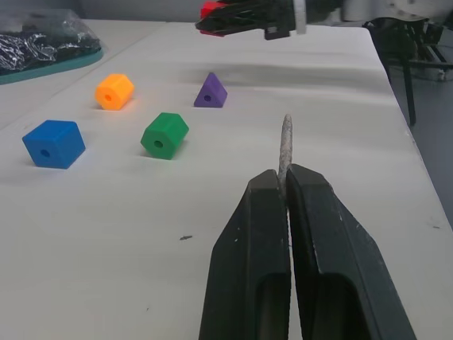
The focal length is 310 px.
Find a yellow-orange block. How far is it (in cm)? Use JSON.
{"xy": [114, 92], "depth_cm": 31.9}
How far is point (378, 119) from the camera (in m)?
0.309
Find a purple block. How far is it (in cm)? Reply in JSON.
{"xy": [212, 95], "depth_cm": 32.3}
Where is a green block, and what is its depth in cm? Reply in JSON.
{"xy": [163, 136], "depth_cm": 24.7}
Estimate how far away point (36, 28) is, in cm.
46.6
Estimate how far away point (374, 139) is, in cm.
28.1
